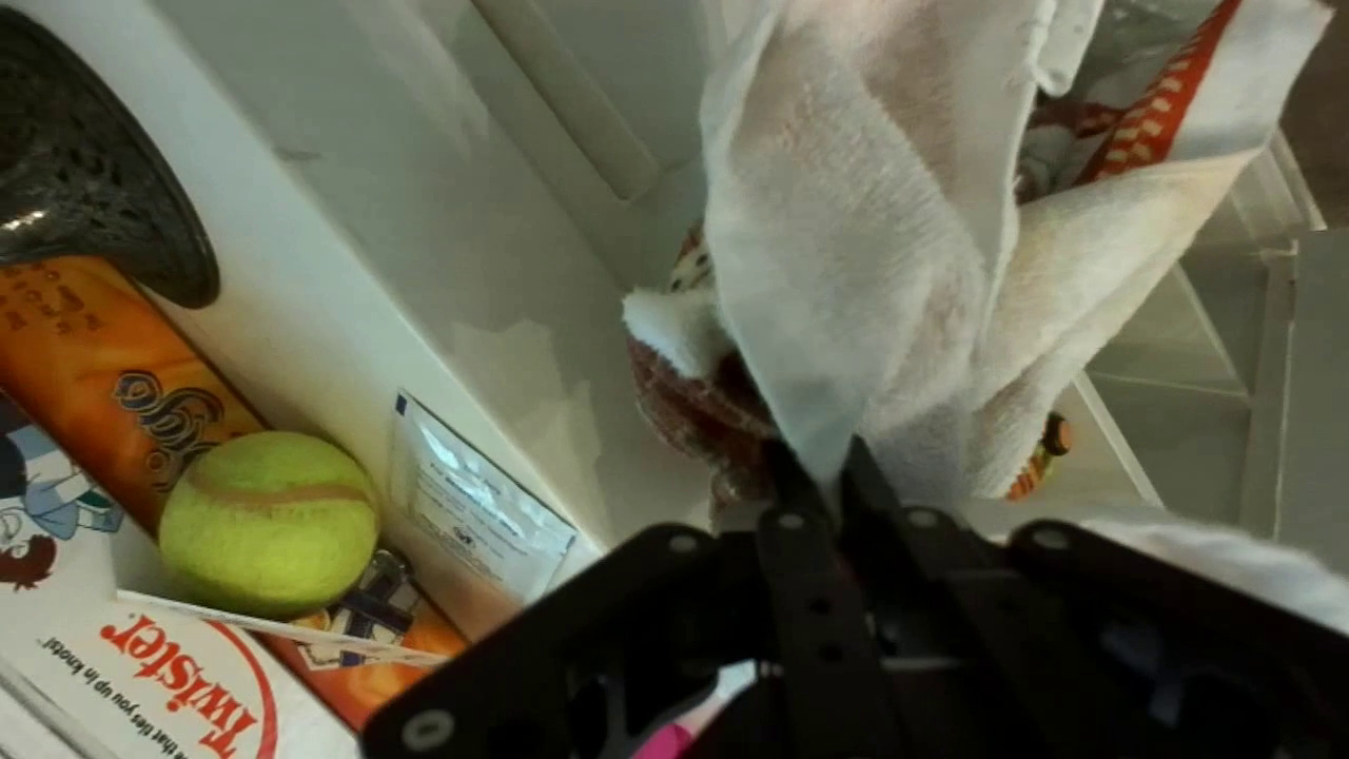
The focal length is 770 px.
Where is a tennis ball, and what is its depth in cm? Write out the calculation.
Pixel: (269, 522)
Opposite edges: (250, 613), (290, 432)
Size in the image = sqrt((290 - 250)^2 + (613 - 432)^2) = 185 px
True size: about 5.6 cm
Depth = focal length * true size / size in the image = 770 * 5.6 / 185 = 23.3 cm
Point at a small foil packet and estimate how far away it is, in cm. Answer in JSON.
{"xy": [474, 506], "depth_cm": 23.0}
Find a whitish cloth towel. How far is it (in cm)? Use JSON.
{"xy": [875, 242], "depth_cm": 13.8}
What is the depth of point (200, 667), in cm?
25.8
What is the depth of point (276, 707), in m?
0.269
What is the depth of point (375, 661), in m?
0.301
